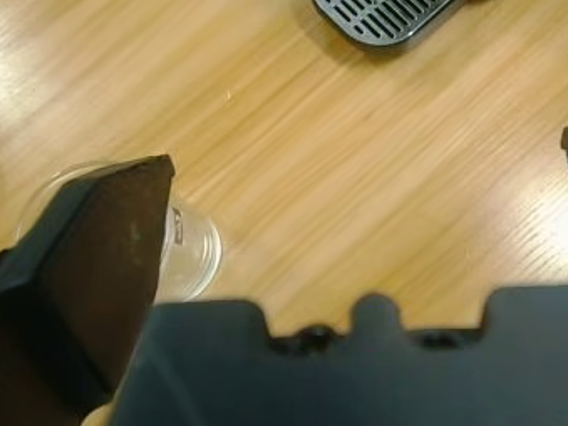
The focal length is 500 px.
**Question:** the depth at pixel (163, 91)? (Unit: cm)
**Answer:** 35.0 centimetres

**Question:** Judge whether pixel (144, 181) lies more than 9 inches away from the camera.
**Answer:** No

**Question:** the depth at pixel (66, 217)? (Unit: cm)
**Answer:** 9.0 centimetres

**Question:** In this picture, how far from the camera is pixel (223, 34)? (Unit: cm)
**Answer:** 35.0 centimetres

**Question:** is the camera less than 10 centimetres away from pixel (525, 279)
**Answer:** No

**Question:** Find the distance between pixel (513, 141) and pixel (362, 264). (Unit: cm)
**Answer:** 12.4 centimetres

